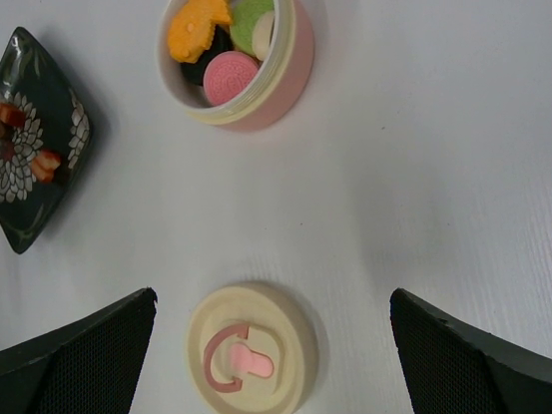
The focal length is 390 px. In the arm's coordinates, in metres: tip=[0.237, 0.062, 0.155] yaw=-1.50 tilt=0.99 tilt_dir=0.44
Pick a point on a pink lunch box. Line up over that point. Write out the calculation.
Pink lunch box: at (284, 69)
Where the gripper would land: (371, 273)
Gap right in the image ~ -0.046 m
Gap up in the image ~ 0.137 m
Image right, in the arm's axes = (cos(yaw), sin(yaw)) = (cos(-1.50), sin(-1.50)) = (0.071, -0.997)
Image up, in the arm's axes = (-sin(yaw), cos(yaw)) = (0.997, 0.071)
Move = gap right * image right + gap up * image up = -0.046 * (0.071, -0.997) + 0.137 * (0.997, 0.071) = (0.133, 0.056) m
New position = tip + move = (0.237, 0.062) + (0.133, 0.056) = (0.370, 0.118) m
Length of the move = sqrt(0.133**2 + 0.056**2) = 0.144 m
Lined up before moving (within 0.02 m)? 0.144 >= 0.02, so no
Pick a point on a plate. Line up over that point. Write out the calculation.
Plate: at (30, 198)
Where the gripper would land: (371, 273)
Gap right in the image ~ -0.400 m
Gap up in the image ~ 0.074 m
Image right, in the arm's axes = (cos(yaw), sin(yaw)) = (cos(-1.50), sin(-1.50)) = (0.071, -0.997)
Image up, in the arm's axes = (-sin(yaw), cos(yaw)) = (0.997, 0.071)
Move = gap right * image right + gap up * image up = -0.400 * (0.071, -0.997) + 0.074 * (0.997, 0.071) = (0.045, 0.404) m
New position = tip + move = (0.237, 0.062) + (0.045, 0.404) = (0.282, 0.466) m
Length of the move = sqrt(0.045**2 + 0.404**2) = 0.406 m
Lined up before moving (within 0.02 m)? 0.406 >= 0.02, so no
